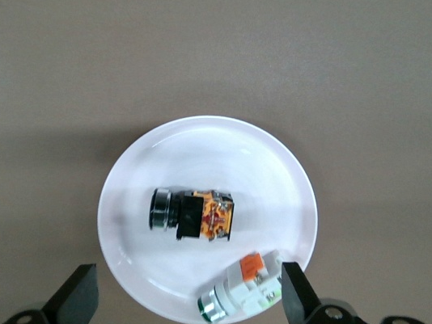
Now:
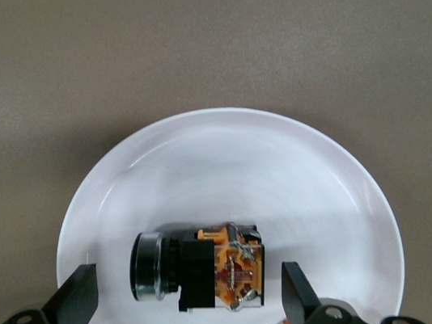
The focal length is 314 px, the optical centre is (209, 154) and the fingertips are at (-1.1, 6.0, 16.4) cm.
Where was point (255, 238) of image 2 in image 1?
[229, 199]
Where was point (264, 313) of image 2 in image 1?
[229, 252]
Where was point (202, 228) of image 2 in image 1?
[196, 190]
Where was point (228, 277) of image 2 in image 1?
[209, 220]
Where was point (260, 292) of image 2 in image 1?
[227, 232]
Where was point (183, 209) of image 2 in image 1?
[185, 177]
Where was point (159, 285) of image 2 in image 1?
[167, 221]
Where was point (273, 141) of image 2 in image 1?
[249, 142]
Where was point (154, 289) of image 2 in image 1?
[163, 223]
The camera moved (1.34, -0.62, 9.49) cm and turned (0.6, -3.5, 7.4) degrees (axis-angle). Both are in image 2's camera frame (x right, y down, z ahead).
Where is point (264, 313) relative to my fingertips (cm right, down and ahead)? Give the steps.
Same point in image 1: (229, 252)
Lens distortion: small
Corrected for the turn = (229, 252) rotated by (-0.6, 3.5, -7.4) degrees = (261, 252)
Shift in y = 252 - 313 = -61 px
Pixels from centre = 252 - 154 = 98 px
Depth = (focal length * move down - pixels from centre * move ahead) / shift = (314 * (-0.62) - 98 * 9.49) / (-61) = (-194.68 - 930.02) / (-61) = -1124.7 / (-61) = 18.4 cm
Right of the camera = (x - centre x) * depth / focal length = (264 - 209) * 18.4 / 314 = 3.2 cm
Down from the camera = (y - centre y) * depth / focal length = (313 - 154) * 18.4 / 314 = 9.3 cm
From the fingertips = (right, down, depth) - fingertips = (3.2, 9.3, 18.4) - (-1.1, 6.0, 16.4) = (4.3, 3.3, 2.0) cm
Between the fingers? no
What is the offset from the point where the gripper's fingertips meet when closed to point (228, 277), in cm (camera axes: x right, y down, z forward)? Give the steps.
Same point in image 1: (209, 220)
Lens distortion: small
Corrected for the turn = (209, 220) rotated by (-0.6, 3.5, -7.4) degrees = (237, 222)
Shift in y = 222 - 277 = -55 px
Pixels from centre = 222 - 154 = 68 px
Depth = (focal length * move down - pixels from centre * move ahead) / shift = (314 * (-0.62) - 68 * 9.49) / (-55) = (-194.68 - 645.32) / (-55) = -840 / (-55) = 15.3 cm
Right of the camera = (x - centre x) * depth / focal length = (228 - 209) * 15.3 / 314 = 0.9 cm
Down from the camera = (y - centre y) * depth / focal length = (277 - 154) * 15.3 / 314 = 6.0 cm
From the fingertips = (right, down, depth) - fingertips = (0.9, 6.0, 15.3) - (-1.1, 6.0, 16.4) = (2.0, 0.0, -1.1) cm
Between the fingers? yes
